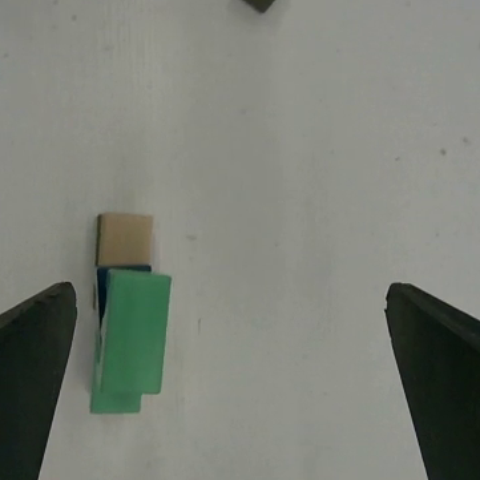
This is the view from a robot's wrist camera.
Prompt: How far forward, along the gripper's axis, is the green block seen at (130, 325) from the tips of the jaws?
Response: 4.0cm

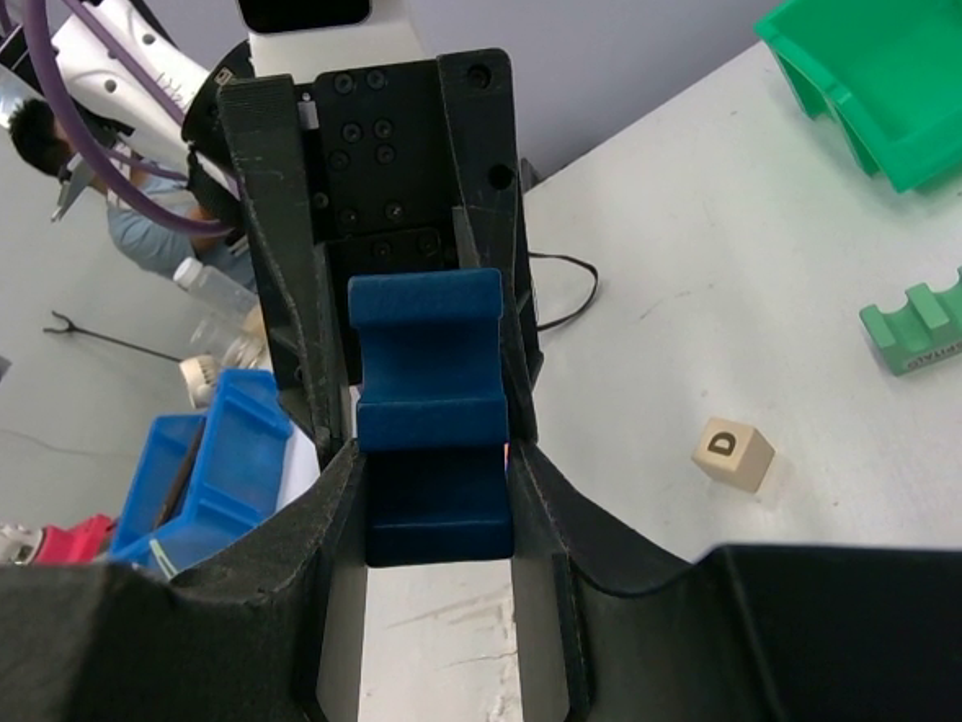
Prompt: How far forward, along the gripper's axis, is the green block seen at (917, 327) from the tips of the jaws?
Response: 14.4cm

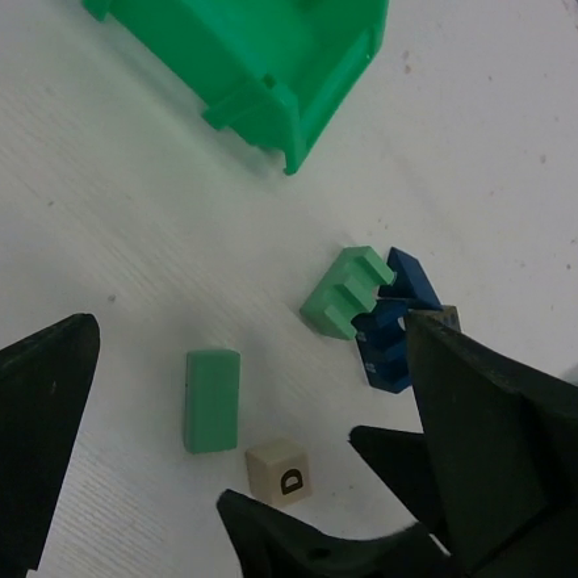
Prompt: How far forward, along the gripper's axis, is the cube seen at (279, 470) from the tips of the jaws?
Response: 3.3cm

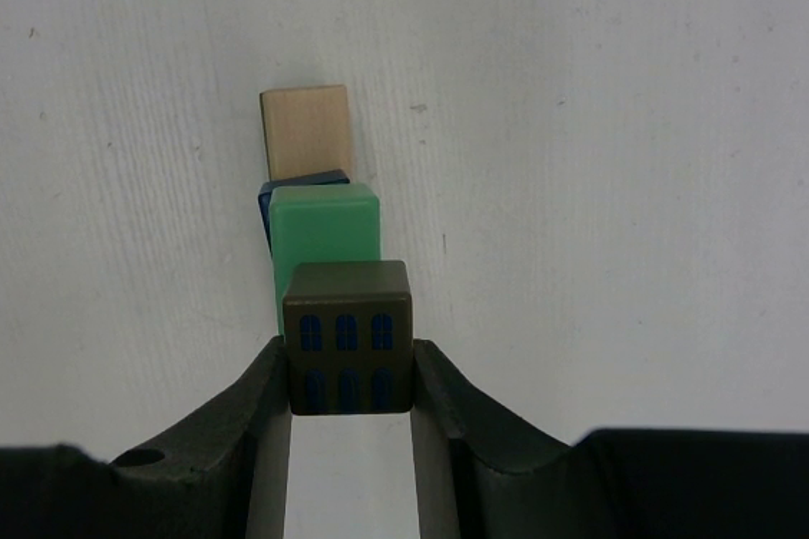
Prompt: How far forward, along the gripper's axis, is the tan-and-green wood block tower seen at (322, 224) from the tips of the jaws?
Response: 2.4cm

